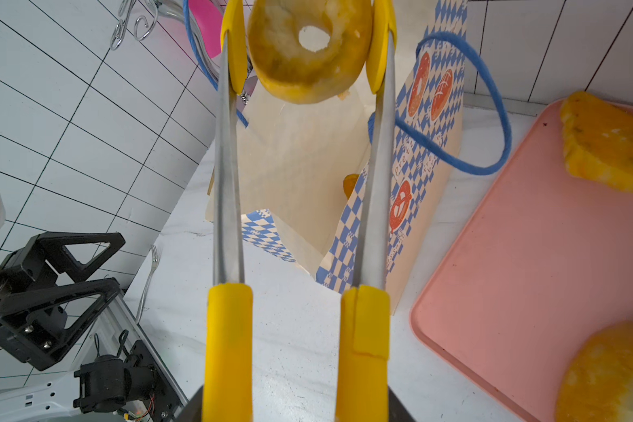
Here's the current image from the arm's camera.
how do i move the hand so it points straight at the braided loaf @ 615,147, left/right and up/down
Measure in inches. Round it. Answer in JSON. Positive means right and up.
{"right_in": 14, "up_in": 2}
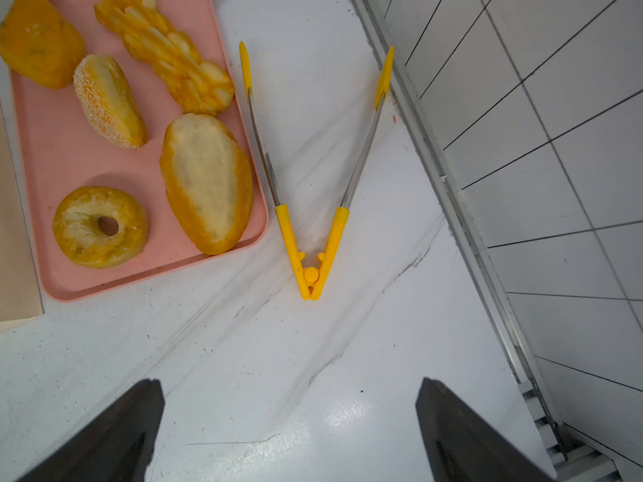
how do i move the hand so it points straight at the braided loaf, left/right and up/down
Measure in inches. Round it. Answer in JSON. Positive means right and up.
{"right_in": -6, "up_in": 5}
